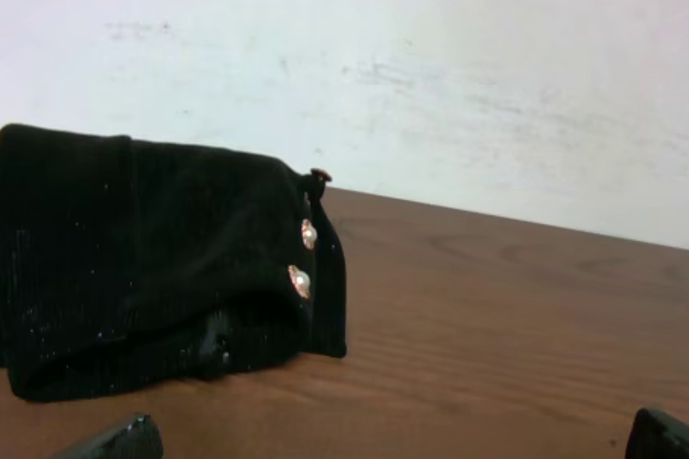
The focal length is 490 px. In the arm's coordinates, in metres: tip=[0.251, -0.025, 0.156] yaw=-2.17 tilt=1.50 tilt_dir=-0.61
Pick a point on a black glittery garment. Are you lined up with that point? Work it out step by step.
Black glittery garment: at (103, 252)
Where the gripper would land, going straight down: below the image
Offset right in the image ≈ -0.155 m
Offset up in the image ≈ 0.205 m
Image right, in the arm's axes = (cos(yaw), sin(yaw)) = (cos(-2.17), sin(-2.17)) = (-0.564, -0.826)
Image up, in the arm's axes = (-sin(yaw), cos(yaw)) = (0.826, -0.564)
Move = offset right × image right + offset up × image up = -0.155 × (-0.564, -0.826) + 0.205 × (0.826, -0.564) = (0.257, 0.012) m
New position = tip + move = (0.251, -0.025) + (0.257, 0.012) = (0.508, -0.013) m
Length of the move = √(0.257² + 0.012²) = 0.257 m
Lined up (within 0.02 m)? 0.257 ≥ 0.02, so no
